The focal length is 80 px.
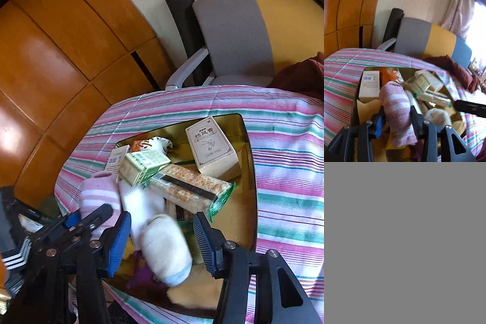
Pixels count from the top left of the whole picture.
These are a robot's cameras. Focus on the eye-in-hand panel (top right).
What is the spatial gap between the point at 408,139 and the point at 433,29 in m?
1.022

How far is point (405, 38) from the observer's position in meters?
0.826

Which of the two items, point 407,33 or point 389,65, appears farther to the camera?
point 407,33

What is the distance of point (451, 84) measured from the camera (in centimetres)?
35.7

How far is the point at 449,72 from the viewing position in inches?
18.33

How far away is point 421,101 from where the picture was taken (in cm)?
17.3

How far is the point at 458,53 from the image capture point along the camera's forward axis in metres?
0.811

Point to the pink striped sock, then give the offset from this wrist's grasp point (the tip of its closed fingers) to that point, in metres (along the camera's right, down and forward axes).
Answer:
[396,103], offset (0.001, -0.015, -0.029)

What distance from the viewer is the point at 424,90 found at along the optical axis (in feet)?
0.484

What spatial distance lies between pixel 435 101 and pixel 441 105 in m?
0.020

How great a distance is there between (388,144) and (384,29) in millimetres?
1315

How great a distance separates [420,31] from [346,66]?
2.791 feet

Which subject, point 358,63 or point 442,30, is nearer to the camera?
point 358,63

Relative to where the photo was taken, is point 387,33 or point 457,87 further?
point 387,33

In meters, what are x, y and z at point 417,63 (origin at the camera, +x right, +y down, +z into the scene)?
(0.073, -0.103, 0.428)

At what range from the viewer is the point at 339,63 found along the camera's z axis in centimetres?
27.9

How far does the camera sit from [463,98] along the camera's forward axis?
0.301 metres

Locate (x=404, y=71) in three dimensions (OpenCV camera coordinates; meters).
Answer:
(-0.001, -0.035, 0.284)
